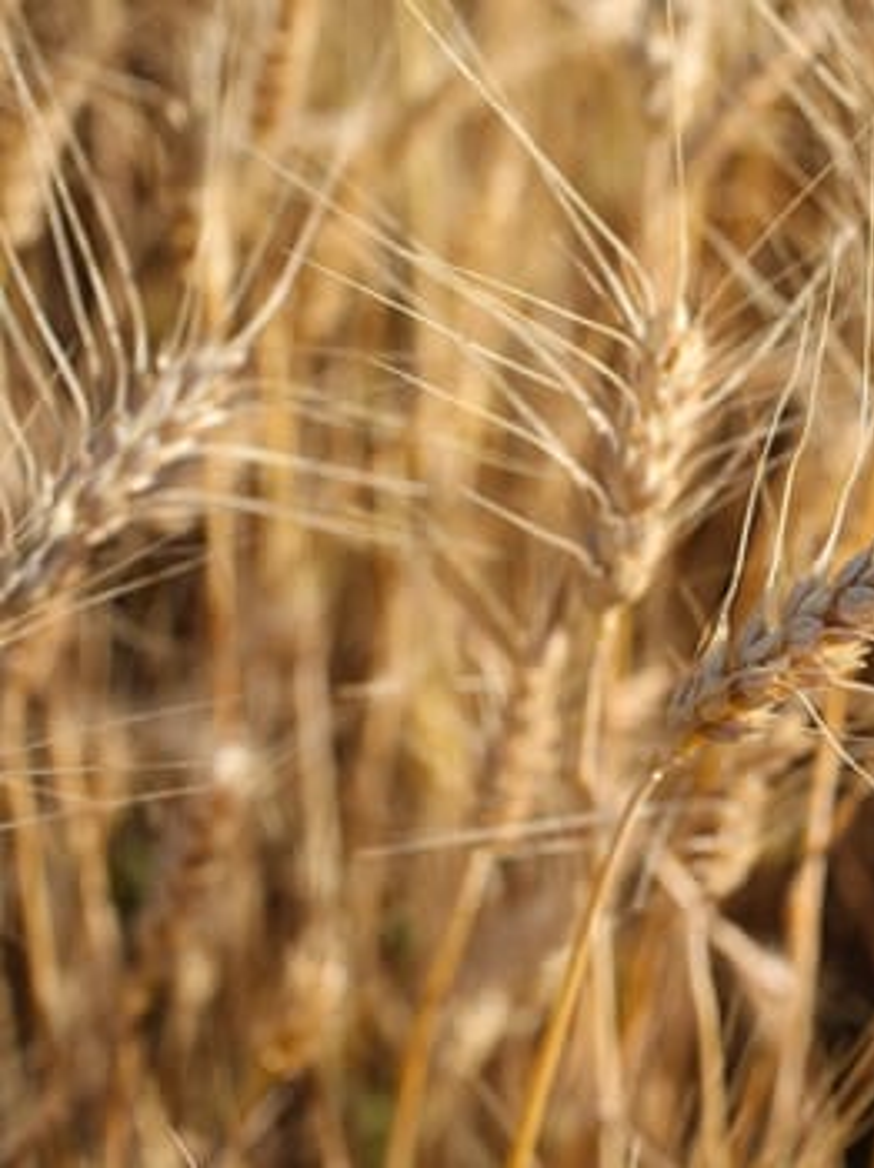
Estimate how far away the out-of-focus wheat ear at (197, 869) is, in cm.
89.3
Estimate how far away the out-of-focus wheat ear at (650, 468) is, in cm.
77.1
